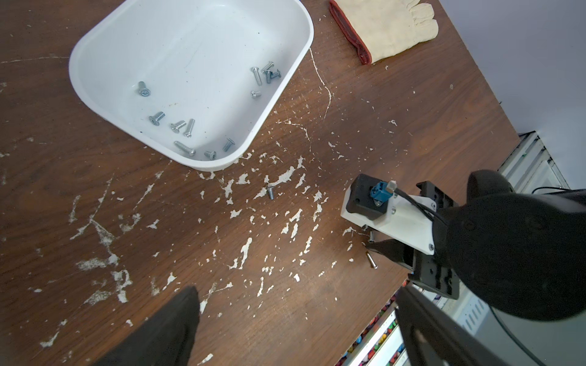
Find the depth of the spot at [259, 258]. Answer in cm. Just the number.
24.9
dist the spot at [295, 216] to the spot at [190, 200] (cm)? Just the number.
12.8
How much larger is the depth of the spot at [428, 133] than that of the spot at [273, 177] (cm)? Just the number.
11.7
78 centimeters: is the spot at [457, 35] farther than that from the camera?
No
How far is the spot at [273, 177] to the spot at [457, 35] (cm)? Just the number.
57.1
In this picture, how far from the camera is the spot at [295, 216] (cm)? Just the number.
27.4
